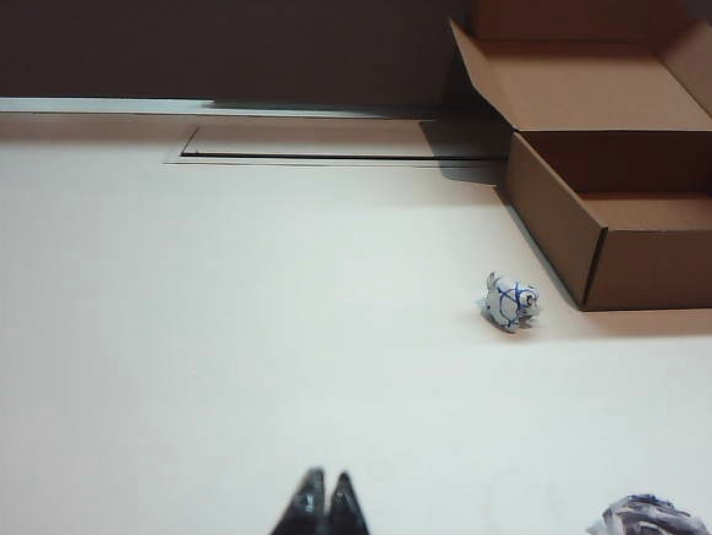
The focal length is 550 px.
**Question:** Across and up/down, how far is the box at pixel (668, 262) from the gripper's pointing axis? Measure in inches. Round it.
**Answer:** To line the gripper up with the box at pixel (668, 262) in its own frame, it should move 8 inches right and 4 inches down.

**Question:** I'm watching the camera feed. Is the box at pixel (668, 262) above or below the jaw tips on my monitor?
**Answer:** The box at pixel (668, 262) appears above the jaw tips in the frame.

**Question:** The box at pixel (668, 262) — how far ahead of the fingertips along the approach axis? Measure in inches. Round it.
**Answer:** The forward offset of the box at pixel (668, 262) from the gripper's fingertips along the approach axis is 10 inches.

